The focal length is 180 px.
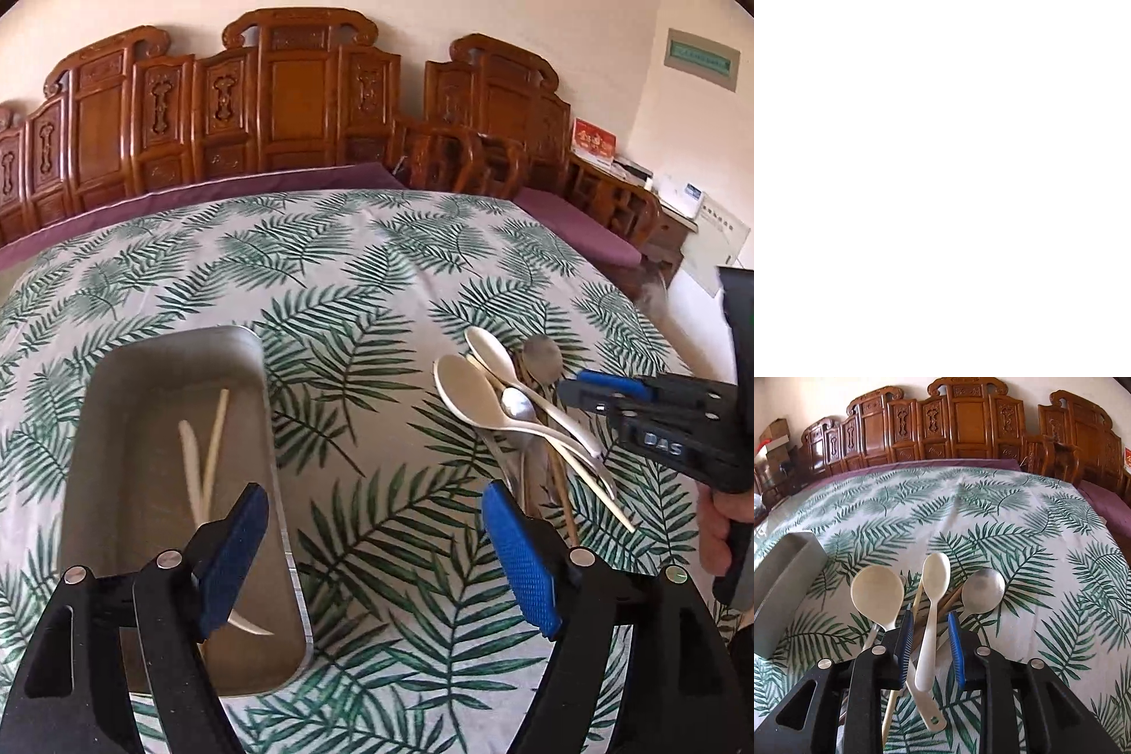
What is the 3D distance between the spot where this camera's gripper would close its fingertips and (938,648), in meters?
0.04

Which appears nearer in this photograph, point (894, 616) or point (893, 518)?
point (894, 616)

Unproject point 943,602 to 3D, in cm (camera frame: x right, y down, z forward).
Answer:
(0.1, 3.8, 17.7)

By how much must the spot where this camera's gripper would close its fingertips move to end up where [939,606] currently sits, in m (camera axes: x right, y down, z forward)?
(0.004, -0.001, 0.045)

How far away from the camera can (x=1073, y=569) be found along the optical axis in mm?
196

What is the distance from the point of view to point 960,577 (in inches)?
8.02

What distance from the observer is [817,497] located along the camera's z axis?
516mm

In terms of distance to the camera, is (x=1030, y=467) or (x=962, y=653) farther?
(x=1030, y=467)

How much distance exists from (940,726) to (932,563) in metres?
0.17

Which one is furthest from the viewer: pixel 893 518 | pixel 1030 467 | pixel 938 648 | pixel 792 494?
pixel 792 494

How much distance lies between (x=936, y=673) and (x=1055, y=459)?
674 mm

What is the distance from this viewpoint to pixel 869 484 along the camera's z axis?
479 mm

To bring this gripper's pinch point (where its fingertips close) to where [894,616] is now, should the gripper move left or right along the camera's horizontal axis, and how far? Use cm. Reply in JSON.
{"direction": "left", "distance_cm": 3.8}

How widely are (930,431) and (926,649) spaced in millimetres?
1240

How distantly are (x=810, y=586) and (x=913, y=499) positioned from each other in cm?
26.0

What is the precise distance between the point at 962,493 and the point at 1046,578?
25.0cm

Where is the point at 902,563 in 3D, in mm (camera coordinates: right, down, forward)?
(-52, -3, 227)

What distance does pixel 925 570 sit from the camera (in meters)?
0.20

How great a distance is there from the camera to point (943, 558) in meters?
0.21

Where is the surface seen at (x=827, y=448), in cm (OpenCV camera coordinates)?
(-100.8, -108.4, 110.7)

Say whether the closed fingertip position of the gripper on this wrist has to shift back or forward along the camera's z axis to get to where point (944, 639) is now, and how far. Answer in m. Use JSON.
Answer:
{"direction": "forward", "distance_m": 0.027}

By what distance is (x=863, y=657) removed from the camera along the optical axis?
68 millimetres

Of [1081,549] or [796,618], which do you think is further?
[1081,549]

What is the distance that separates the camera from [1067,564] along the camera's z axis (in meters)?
0.20

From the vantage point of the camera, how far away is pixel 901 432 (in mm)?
965

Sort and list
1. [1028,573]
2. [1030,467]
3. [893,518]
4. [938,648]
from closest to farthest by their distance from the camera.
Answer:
[938,648] < [1028,573] < [893,518] < [1030,467]

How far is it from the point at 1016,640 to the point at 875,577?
153mm
